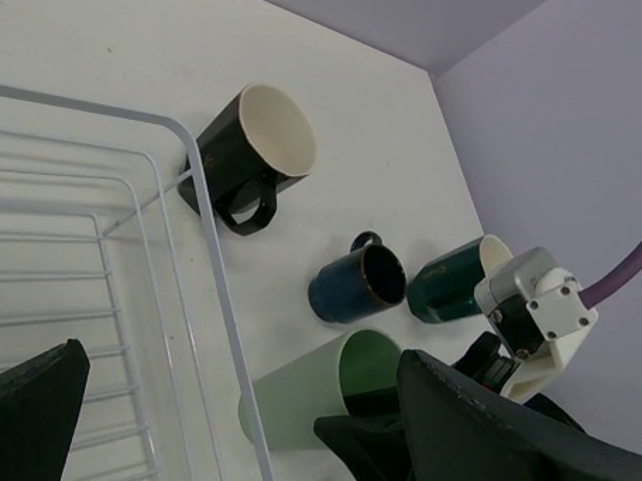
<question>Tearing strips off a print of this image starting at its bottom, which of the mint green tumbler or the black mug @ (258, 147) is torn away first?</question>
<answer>the mint green tumbler</answer>
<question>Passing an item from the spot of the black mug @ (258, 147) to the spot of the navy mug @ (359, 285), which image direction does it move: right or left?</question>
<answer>right</answer>
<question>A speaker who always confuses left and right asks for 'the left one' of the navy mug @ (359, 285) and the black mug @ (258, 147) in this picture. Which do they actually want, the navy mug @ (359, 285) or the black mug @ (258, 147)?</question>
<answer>the navy mug</answer>
